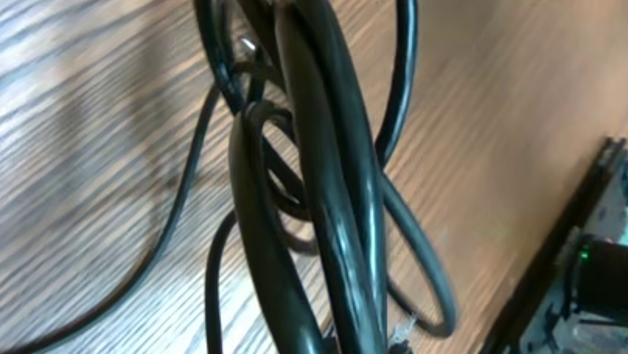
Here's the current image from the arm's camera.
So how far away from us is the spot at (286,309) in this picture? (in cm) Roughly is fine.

7 cm.

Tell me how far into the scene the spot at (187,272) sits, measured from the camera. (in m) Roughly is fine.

0.23 m.

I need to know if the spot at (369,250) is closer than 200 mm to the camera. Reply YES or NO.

YES.

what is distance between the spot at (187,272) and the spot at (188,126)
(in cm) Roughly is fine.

6 cm.

